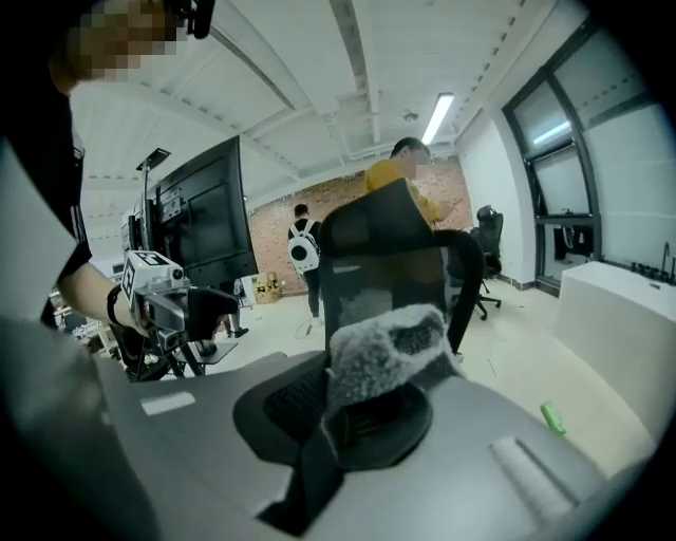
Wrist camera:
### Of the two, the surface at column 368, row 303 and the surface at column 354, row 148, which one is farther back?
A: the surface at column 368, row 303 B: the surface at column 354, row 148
B

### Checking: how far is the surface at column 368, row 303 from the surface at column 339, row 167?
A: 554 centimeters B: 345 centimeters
B

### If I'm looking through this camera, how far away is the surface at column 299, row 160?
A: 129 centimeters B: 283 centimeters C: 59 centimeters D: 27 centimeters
B

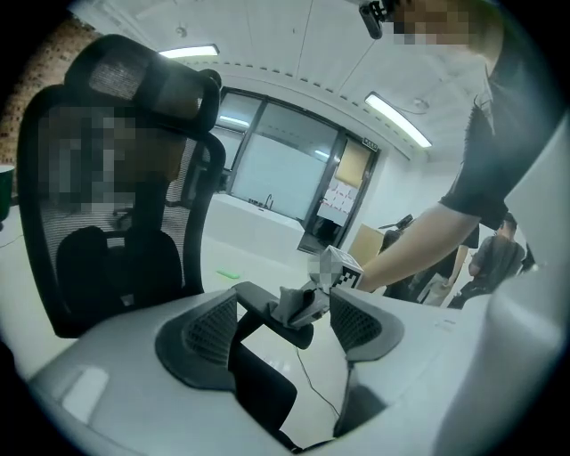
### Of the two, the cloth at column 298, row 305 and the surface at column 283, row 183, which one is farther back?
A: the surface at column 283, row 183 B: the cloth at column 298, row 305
A

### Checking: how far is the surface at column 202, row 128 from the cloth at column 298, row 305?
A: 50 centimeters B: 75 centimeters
A

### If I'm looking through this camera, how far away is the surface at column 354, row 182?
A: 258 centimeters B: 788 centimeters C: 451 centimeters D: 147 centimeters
A

